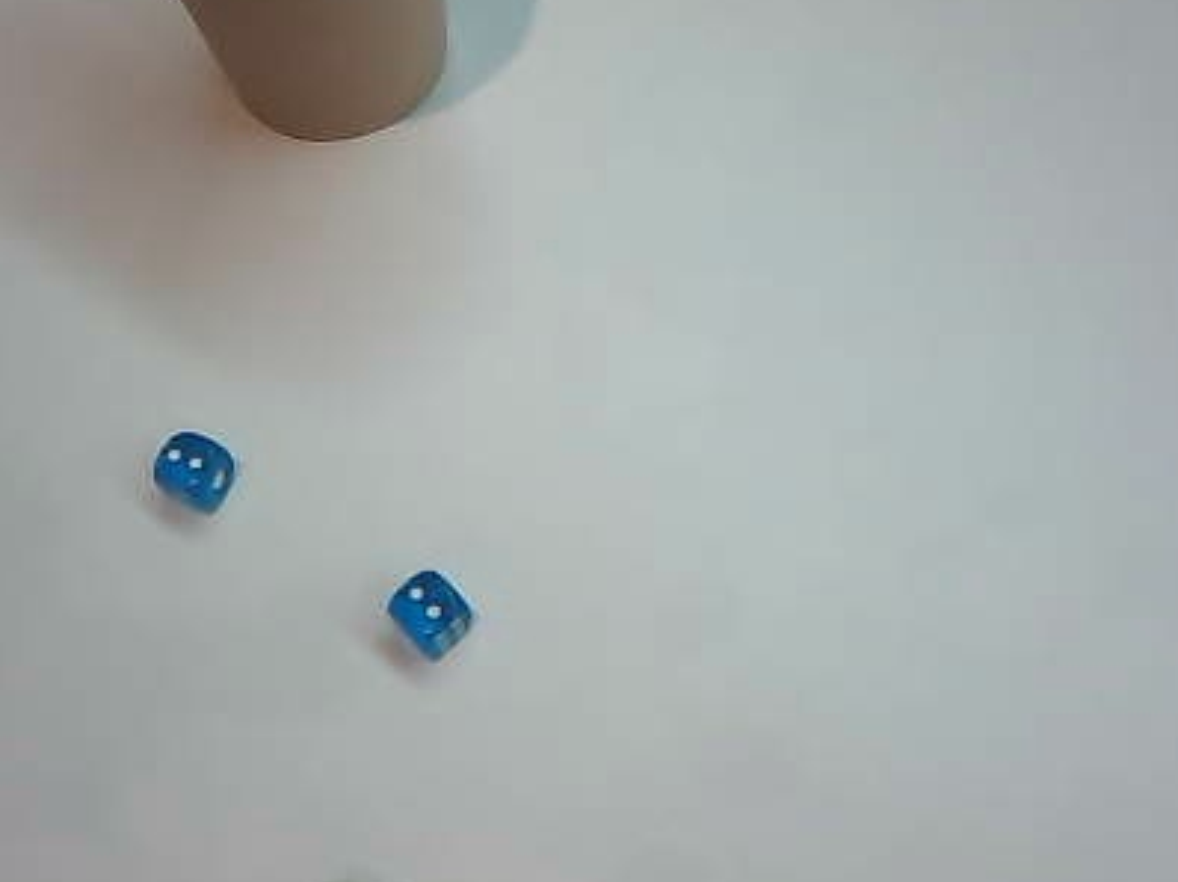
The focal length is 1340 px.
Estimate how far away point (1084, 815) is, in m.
0.224
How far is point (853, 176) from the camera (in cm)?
29.0
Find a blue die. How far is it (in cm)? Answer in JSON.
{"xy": [427, 611], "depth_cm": 24.1}
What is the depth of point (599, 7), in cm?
32.1
